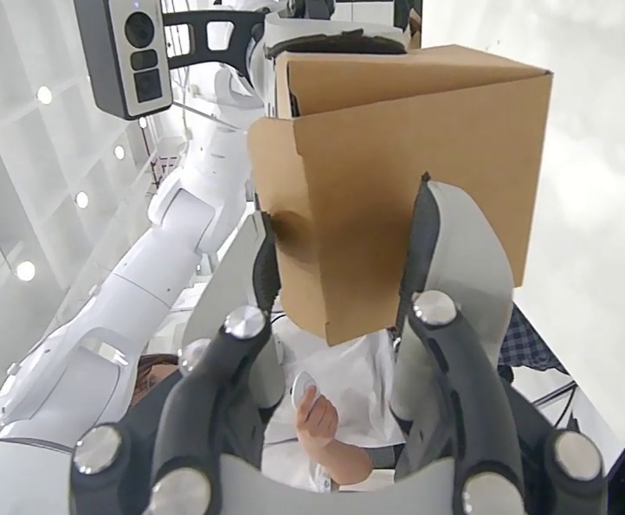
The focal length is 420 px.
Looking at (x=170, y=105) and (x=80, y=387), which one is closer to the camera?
(x=170, y=105)

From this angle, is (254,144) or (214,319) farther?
(254,144)

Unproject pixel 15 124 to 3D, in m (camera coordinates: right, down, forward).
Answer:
(-3.039, -1.368, 4.306)

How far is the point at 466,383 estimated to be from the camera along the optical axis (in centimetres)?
7.3

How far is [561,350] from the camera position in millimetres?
367

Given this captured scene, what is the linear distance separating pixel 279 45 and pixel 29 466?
40.7 cm

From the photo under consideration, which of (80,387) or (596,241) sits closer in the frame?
(596,241)

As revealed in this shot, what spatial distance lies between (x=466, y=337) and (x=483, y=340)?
0.049 ft

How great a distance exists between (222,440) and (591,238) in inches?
12.58

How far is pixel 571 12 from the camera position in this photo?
0.256 m

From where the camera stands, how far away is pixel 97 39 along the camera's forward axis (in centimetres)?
20.6

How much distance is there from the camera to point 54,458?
1.297 ft

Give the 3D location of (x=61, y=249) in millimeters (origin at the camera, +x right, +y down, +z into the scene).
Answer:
(-2887, -117, 5041)

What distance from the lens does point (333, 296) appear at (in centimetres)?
13.7

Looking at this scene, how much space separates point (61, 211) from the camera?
198.12 inches

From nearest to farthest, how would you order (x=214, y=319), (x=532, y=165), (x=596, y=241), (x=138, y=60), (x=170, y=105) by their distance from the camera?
(x=214, y=319) → (x=532, y=165) → (x=138, y=60) → (x=170, y=105) → (x=596, y=241)

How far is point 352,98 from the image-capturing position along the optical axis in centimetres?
11.8

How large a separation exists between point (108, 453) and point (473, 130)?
0.406ft

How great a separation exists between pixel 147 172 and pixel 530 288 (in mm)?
6820

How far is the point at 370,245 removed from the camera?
13.2 cm

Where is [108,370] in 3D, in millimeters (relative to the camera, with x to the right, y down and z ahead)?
(-235, 128, 517)

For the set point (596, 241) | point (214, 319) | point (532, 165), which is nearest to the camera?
point (214, 319)

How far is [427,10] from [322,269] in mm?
522
